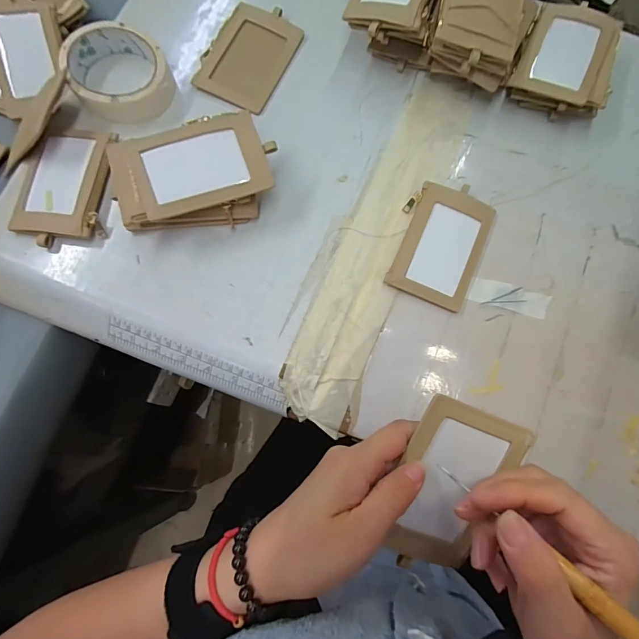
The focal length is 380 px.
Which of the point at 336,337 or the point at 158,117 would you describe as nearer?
the point at 336,337

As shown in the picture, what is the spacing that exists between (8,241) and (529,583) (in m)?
0.475

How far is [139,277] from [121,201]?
0.066 meters

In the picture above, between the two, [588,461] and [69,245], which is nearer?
[588,461]

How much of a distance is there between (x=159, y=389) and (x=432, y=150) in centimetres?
57.2

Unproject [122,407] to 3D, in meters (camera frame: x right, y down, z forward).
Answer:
(-0.335, 0.155, 0.679)

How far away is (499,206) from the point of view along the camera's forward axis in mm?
367

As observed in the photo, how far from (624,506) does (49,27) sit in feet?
2.393

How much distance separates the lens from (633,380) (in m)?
0.320

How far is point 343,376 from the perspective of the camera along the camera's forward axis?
1.109 feet

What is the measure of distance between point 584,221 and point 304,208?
10.65 inches

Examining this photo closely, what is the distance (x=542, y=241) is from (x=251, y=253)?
275 millimetres

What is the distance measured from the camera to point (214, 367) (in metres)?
0.352

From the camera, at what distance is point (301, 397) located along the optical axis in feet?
1.105

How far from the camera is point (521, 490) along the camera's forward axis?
0.613ft

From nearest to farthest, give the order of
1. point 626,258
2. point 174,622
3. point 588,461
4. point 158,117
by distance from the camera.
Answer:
point 174,622 < point 588,461 < point 626,258 < point 158,117

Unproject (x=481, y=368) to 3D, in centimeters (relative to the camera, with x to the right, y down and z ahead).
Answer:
(14.7, 4.6, 33.4)

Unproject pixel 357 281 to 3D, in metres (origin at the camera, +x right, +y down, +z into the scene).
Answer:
(0.037, -0.033, 0.357)

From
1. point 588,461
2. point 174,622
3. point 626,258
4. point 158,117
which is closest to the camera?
point 174,622

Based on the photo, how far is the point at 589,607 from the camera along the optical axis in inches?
6.46

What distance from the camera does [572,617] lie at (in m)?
0.160

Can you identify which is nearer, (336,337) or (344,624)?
(344,624)

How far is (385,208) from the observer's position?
376mm
